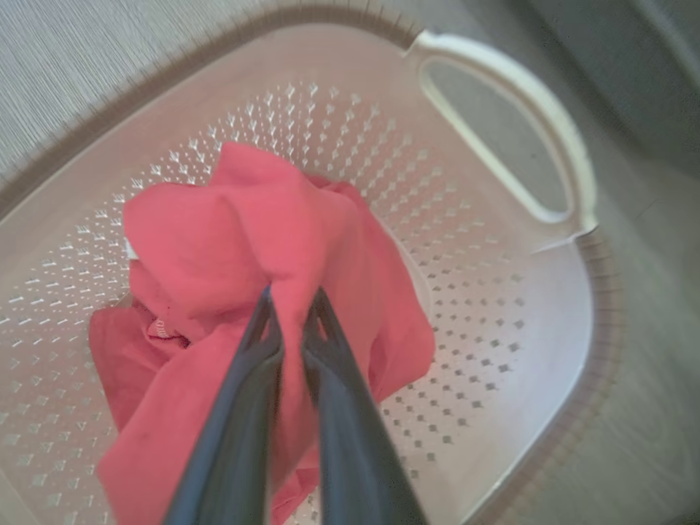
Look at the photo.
The distance separating the basket seen at [496, 351] and the surface at [415, 122] is roughly 133 mm.
The distance separating the surface at [453, 377] and the surface at [2, 39] is roughly 487 mm.
The distance separating the surface at [687, 405] and the surface at [580, 274] is roughly 345 mm.
